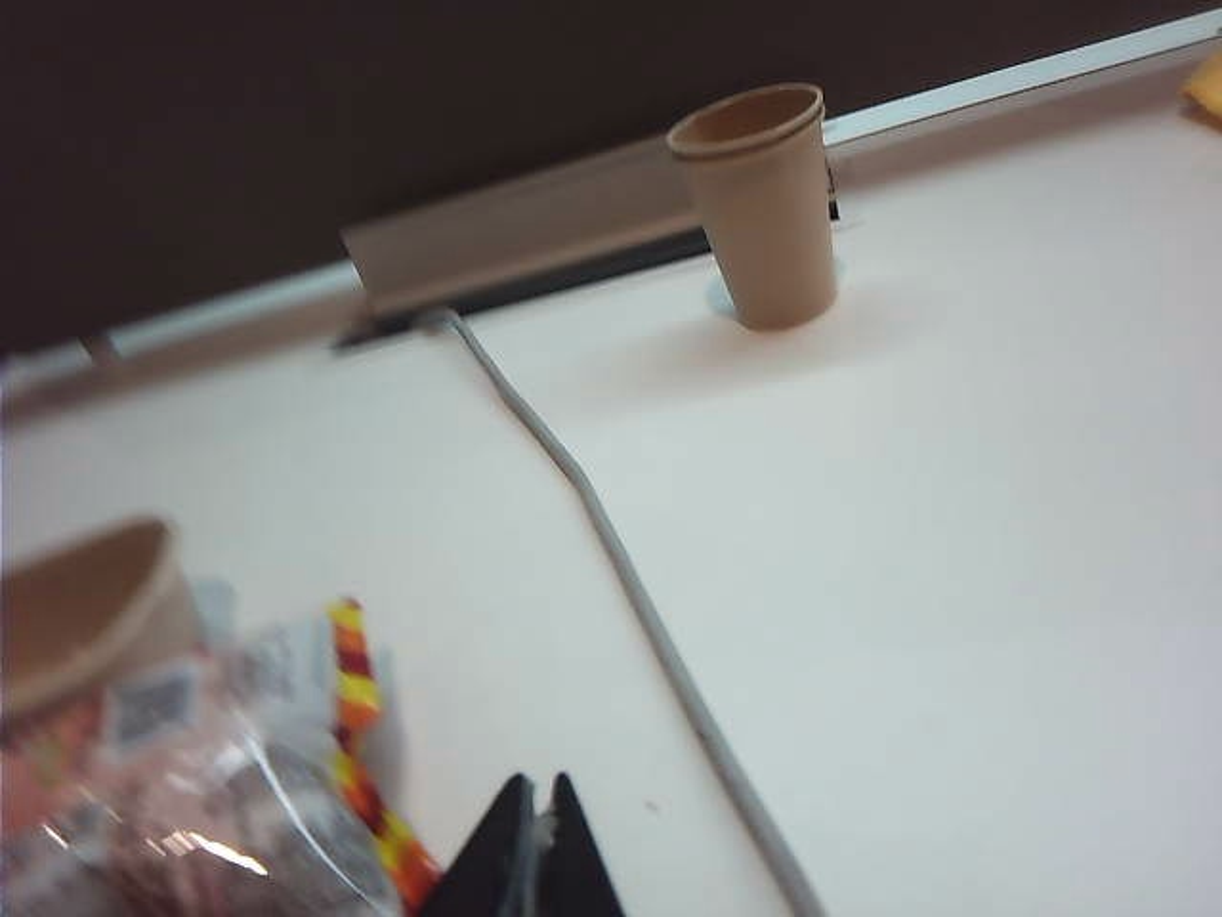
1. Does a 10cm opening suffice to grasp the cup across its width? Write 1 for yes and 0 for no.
1
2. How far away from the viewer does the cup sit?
40.1cm
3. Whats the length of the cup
11.5cm
